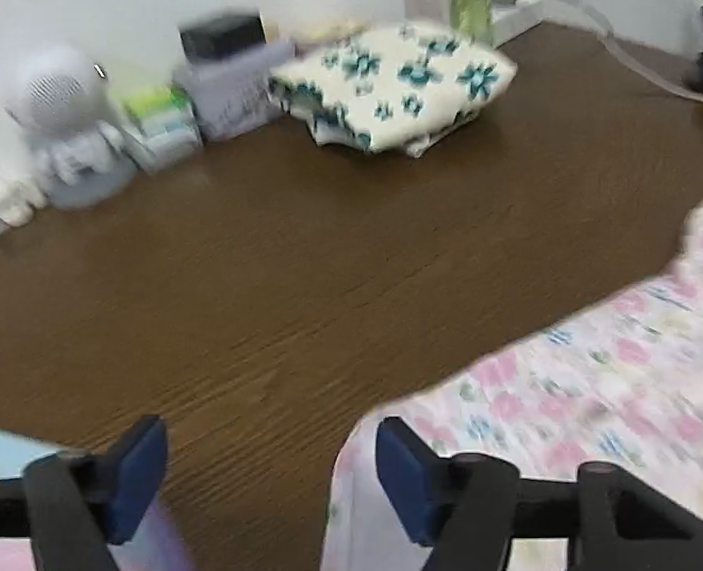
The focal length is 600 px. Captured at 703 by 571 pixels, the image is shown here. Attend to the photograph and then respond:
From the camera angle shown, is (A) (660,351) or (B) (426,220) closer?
(A) (660,351)

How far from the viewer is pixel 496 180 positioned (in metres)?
0.385

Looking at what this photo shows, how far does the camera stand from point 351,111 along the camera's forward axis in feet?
1.347

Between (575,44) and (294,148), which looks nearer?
(294,148)

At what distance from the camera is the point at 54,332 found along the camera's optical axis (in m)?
0.333

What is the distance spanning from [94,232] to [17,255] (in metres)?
0.070

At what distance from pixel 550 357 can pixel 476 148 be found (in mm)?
223

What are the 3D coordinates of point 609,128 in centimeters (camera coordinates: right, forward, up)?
(20.5, 42.5, 12.1)

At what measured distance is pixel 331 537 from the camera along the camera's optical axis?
0.208 metres

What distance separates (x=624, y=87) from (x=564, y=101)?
2.82 inches

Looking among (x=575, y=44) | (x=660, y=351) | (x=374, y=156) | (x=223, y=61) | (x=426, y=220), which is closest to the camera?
(x=660, y=351)

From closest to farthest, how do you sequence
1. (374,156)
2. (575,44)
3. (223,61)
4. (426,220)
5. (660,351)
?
(660,351) < (426,220) < (374,156) < (223,61) < (575,44)

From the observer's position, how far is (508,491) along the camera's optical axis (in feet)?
0.297

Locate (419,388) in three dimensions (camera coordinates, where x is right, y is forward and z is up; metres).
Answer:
(0.030, 0.261, -0.046)

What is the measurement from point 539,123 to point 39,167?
1.403 ft

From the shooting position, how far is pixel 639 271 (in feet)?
0.972

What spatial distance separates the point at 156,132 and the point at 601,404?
16.62 inches

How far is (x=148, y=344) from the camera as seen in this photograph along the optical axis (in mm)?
312

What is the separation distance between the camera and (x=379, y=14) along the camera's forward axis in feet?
2.077

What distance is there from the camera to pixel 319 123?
0.450 meters

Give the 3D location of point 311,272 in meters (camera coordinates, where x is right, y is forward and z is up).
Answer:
(-0.023, 0.338, 0.007)

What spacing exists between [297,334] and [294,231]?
94 mm
